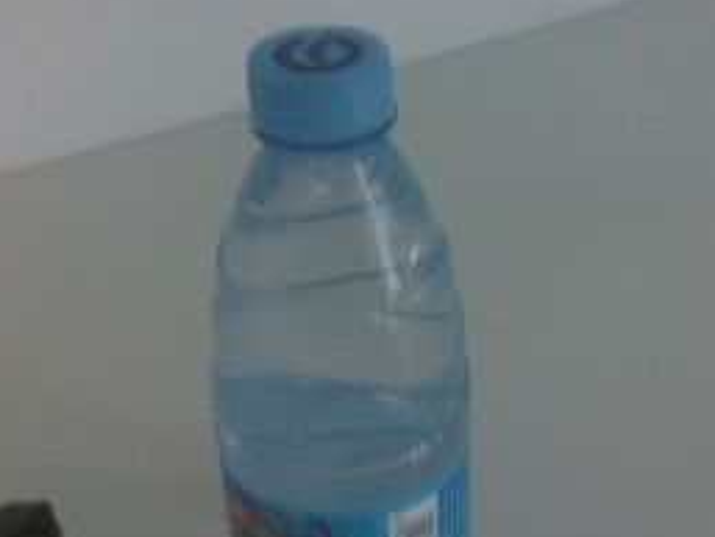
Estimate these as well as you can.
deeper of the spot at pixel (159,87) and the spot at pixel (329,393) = spot at pixel (159,87)
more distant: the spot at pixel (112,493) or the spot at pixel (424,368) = spot at pixel (112,493)
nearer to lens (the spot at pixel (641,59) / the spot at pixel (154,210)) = spot at pixel (154,210)
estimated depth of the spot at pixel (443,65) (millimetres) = 692
